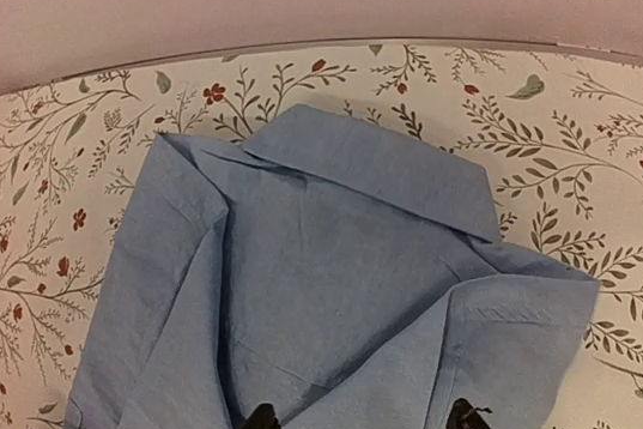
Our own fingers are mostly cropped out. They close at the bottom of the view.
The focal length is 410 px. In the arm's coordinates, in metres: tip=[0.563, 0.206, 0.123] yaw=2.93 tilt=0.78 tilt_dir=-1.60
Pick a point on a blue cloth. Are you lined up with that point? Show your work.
Blue cloth: at (319, 270)
Spot straight below the gripper: (396, 386)
Gap right in the image ≈ -0.042 m
Gap up in the image ≈ 0.061 m
Image right, in the arm's axes = (cos(yaw), sin(yaw)) = (cos(2.93), sin(2.93)) = (-0.978, 0.210)
Image up, in the arm's axes = (-sin(yaw), cos(yaw)) = (-0.210, -0.978)
Move = gap right × image right + gap up × image up = -0.042 × (-0.978, 0.210) + 0.061 × (-0.210, -0.978) = (0.028, -0.068) m
Goal = tip + move = (0.563, 0.206) + (0.028, -0.068) = (0.591, 0.138) m
Distance to move = √(0.028² + (-0.068)²) = 0.074 m
Lined up (within 0.02 m)? 0.074 ≥ 0.02, so no
